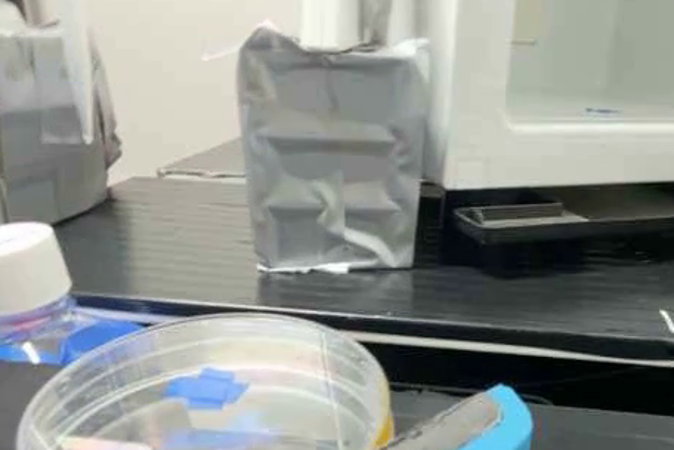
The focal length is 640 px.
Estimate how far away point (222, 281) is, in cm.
34.2
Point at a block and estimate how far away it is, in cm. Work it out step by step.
Pixel: (333, 160)
Edges: (328, 271), (333, 50)
Size in the image = √((333 − 328)² + (271 − 50)²) = 221 px
Real size ≈ 11.3 cm
Depth = focal length × real size / size in the image = 640 × 11.3 / 221 = 32.7 cm
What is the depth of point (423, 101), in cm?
33.0
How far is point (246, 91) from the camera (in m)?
0.319
